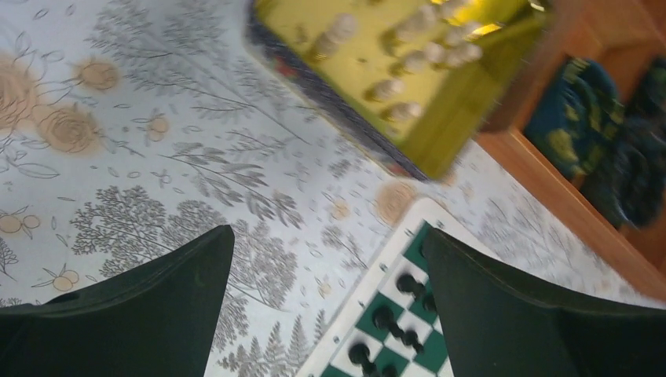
the spot at pixel x=75, y=30 z distance from camera (m) = 0.204
camera-to-spot at pixel x=104, y=349 distance (m) = 0.065
the spot at pixel x=103, y=206 camera distance (m) = 0.219
the spot at pixel x=296, y=64 z distance from camera (m) = 0.201
viewer distance to the spot at pixel x=517, y=195 (m) = 0.333
dist the spot at pixel x=296, y=64 to the spot at pixel x=75, y=30 (m) = 0.137
viewer distance to the spot at pixel x=346, y=227 (m) = 0.277
